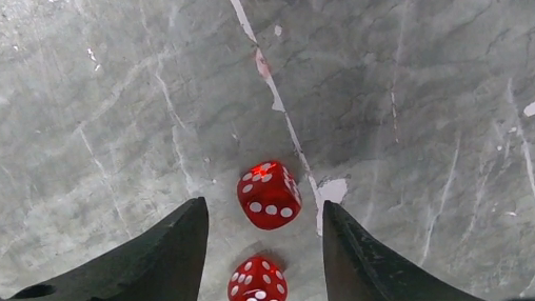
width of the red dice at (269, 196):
0.8 inches.
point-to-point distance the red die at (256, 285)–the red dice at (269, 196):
1.7 inches.
